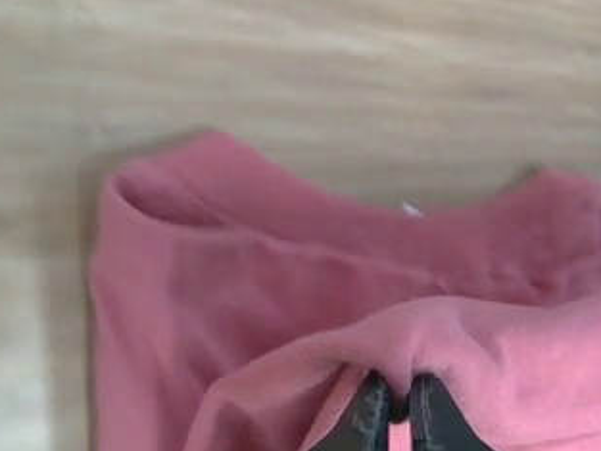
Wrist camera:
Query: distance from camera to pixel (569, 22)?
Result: 12.0 in.
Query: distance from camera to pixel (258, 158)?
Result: 9.1 in.
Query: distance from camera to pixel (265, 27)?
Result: 9.1 in.
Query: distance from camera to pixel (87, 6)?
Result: 8.1 in.
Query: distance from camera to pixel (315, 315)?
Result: 9.3 in.
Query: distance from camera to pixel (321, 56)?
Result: 9.6 in.
